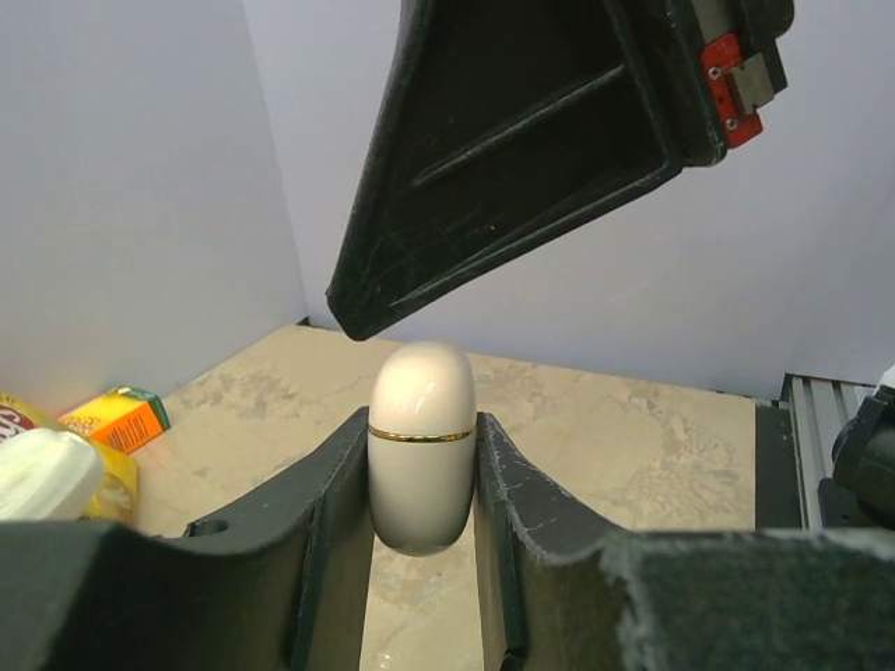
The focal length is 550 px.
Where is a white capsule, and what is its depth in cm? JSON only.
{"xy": [421, 441], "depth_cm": 11.0}
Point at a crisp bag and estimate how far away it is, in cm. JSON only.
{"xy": [113, 502], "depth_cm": 46.9}
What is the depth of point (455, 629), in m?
0.391
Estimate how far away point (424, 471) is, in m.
0.110
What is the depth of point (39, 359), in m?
0.585
